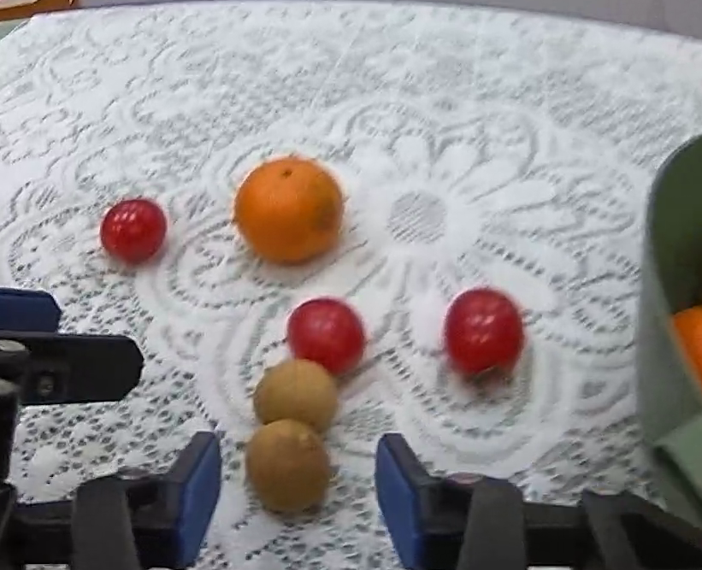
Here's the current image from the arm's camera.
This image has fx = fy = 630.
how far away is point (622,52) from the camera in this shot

roughly 43.8 cm

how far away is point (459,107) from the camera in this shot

roughly 37.8 cm

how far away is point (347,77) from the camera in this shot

roughly 41.7 cm

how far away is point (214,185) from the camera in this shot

roughly 33.0 cm

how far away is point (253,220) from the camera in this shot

roughly 26.6 cm

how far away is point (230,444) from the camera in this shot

roughly 21.9 cm

